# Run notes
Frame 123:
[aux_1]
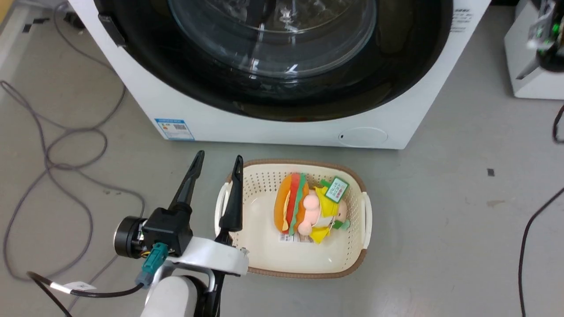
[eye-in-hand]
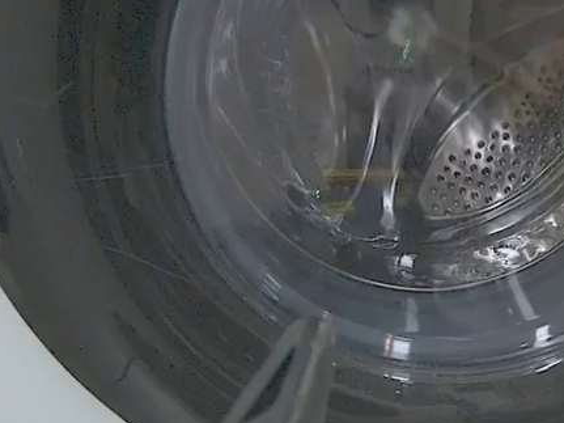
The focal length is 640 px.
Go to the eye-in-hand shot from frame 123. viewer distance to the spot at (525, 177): 39.2 centimeters
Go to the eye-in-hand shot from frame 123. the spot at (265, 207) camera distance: 40.7 centimeters
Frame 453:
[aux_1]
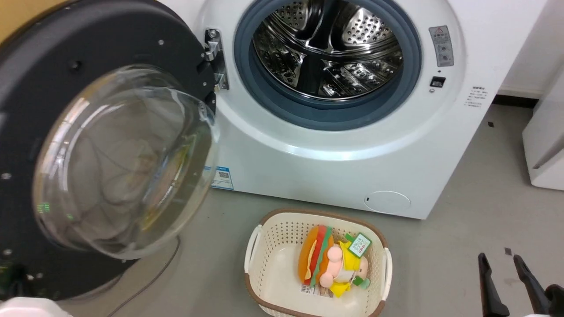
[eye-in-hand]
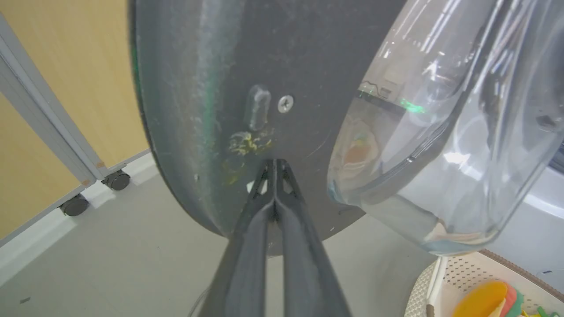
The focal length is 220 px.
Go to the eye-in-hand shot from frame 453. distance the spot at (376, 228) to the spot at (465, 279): 22.4 centimeters
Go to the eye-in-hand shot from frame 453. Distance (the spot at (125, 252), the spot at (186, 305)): 23.3 centimeters
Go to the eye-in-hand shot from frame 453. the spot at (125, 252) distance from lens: 55.9 centimeters
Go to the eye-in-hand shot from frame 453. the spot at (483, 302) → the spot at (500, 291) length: 4.0 centimeters
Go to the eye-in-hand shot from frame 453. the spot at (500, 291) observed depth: 39.6 centimeters
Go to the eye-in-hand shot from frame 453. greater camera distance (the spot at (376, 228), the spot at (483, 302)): The spot at (376, 228)
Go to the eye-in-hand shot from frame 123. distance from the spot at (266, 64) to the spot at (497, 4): 13.1 centimeters
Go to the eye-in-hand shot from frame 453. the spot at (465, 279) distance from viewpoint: 45.6 centimeters
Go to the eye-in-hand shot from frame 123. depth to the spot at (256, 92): 38.3 centimeters
